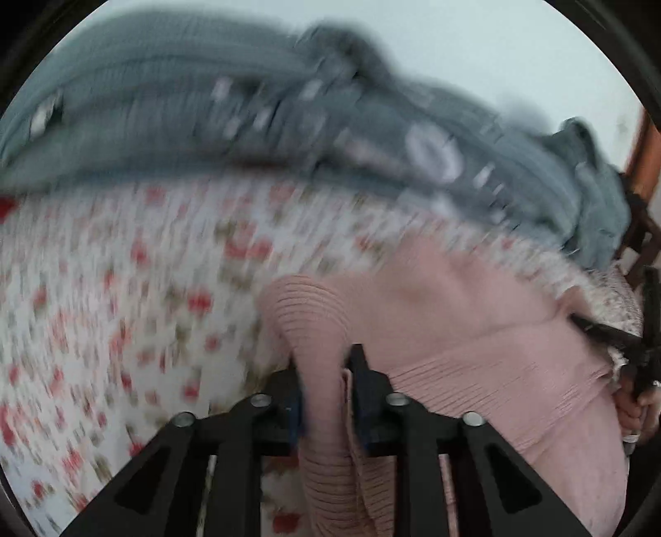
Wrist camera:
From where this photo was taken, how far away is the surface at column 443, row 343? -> 16.0 centimeters
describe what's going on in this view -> A black two-jaw gripper is at a pink ribbed knit garment, with part of the fabric bunched up between its jaws. Blue-grey fabric that looks like denim is heaped behind it on a floral sheet. At the right edge, a hand is holding another black tool near the pink garment.
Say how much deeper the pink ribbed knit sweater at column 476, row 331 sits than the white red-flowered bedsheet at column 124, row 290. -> 3.3 centimeters
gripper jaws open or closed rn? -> partly open, with fabric between the jaws
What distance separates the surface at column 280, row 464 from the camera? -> 10.1 centimeters
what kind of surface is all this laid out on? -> a white floral sheet, likely on a bed
